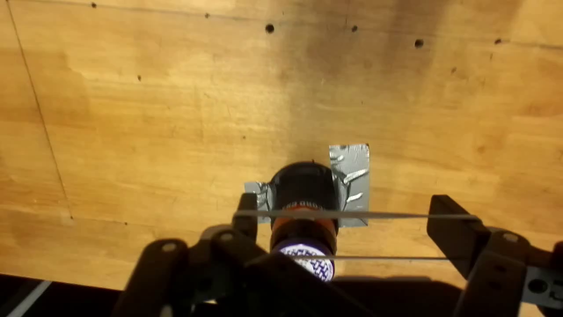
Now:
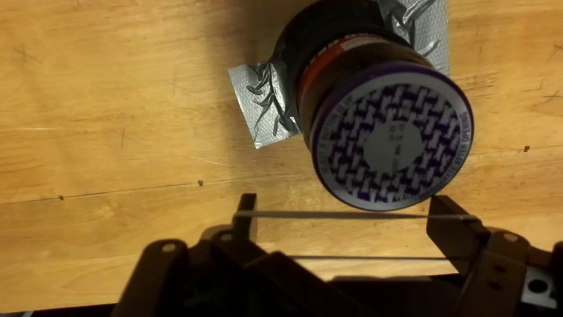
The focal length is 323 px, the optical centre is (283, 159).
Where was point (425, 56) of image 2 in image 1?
[354, 200]
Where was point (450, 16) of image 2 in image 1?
[370, 185]
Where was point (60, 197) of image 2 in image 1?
[125, 223]
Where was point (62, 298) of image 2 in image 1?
[103, 282]
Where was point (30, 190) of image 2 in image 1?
[108, 216]
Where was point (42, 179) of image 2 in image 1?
[118, 211]
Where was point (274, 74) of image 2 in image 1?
[269, 191]
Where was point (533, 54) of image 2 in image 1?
[415, 212]
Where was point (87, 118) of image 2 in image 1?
[157, 187]
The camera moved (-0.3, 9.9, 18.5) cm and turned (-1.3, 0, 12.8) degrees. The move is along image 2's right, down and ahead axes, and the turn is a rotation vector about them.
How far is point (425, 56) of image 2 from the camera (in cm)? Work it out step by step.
Same point in image 1: (354, 200)
Lens distortion: small
With the camera's turn undone = (354, 200) rotated by (1.3, 0, -12.8) degrees = (360, 176)
Parallax in y = 176 - 56 = 120 px
Pixels from centre = 176 - 159 = 17 px
Depth = (focal length · move down - pixels from centre · move ahead) / parallax = (323 · 9.9 - 17 · 18.5) / 120 = (3197.7 - 314.5) / 120 = 2883.2 / 120 = 24.0 cm
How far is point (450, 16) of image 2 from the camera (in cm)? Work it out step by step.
Same point in image 1: (370, 185)
Lens distortion: small
With the camera's turn undone = (370, 185) rotated by (1.3, 0, -12.8) degrees = (373, 158)
Parallax in y = 158 - 16 = 142 px
Pixels from centre = 158 - 159 = -1 px
Depth = (focal length · move down - pixels from centre · move ahead) / parallax = (323 · 9.9 - (-1) · 18.5) / 142 = (3197.7 - (-18.5)) / 142 = 3216.2 / 142 = 22.6 cm
